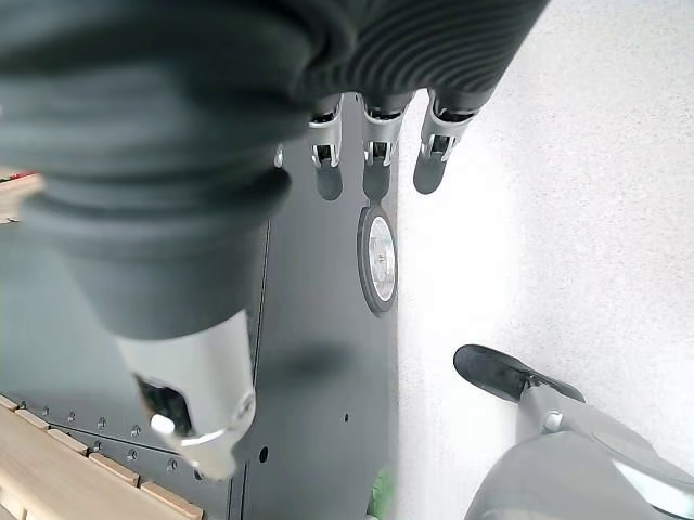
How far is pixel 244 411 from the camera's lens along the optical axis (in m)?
0.093

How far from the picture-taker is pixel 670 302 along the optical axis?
1.649ft

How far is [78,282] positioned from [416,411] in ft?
2.104

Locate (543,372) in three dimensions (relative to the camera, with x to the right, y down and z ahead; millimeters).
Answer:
(344, 154, 555)

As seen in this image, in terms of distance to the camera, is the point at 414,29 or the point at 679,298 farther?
the point at 679,298

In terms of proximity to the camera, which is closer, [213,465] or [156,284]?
[156,284]

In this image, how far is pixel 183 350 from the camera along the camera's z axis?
7.2 cm

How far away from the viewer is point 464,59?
75 mm

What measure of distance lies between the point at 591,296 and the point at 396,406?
1.212 feet

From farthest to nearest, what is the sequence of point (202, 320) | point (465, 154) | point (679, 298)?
1. point (465, 154)
2. point (679, 298)
3. point (202, 320)

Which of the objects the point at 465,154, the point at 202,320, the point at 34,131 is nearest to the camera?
the point at 34,131

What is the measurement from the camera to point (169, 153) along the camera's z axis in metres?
0.050

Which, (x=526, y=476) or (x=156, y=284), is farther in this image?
(x=526, y=476)

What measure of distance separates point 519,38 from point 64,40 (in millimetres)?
83

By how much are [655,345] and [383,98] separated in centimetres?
62.2

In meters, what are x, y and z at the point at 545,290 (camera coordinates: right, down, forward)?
(0.354, 0.024, 0.565)

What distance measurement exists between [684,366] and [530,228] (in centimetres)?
28.9

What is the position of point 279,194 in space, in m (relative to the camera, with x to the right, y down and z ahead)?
(-0.010, -0.016, 0.067)

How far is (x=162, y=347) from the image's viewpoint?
70 millimetres

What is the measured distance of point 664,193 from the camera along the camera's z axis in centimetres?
51.8

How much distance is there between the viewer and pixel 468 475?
22.75 inches

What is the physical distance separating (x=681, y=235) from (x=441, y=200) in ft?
1.151

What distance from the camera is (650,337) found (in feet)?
1.670
